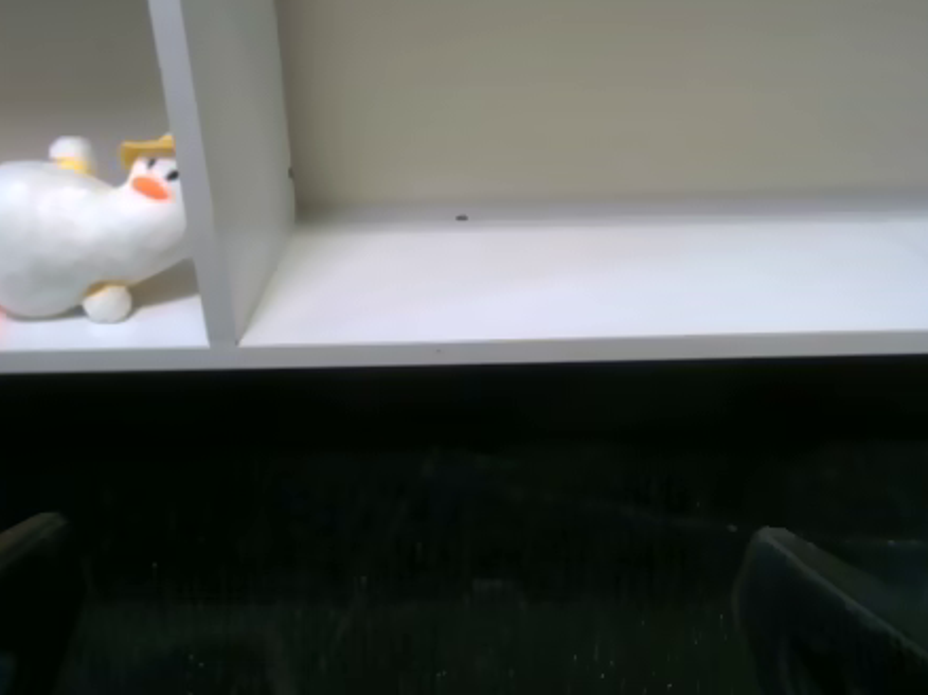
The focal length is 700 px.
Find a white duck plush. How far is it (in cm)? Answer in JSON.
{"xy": [66, 236], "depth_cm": 33.1}
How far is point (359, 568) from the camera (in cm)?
32.1
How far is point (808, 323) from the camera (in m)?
0.316
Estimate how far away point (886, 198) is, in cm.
46.9
